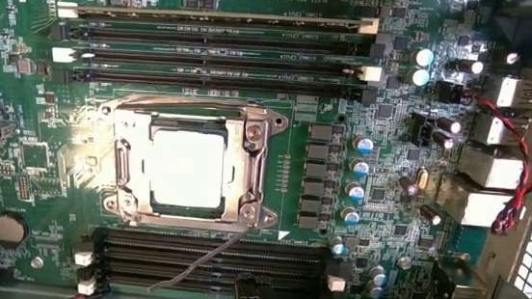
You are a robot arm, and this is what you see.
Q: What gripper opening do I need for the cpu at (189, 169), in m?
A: about 0.043 m
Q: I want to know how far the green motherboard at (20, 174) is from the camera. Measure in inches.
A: about 9.0 in
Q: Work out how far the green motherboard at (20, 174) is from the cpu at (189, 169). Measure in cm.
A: about 10.6 cm
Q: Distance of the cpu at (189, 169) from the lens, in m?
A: about 0.210 m
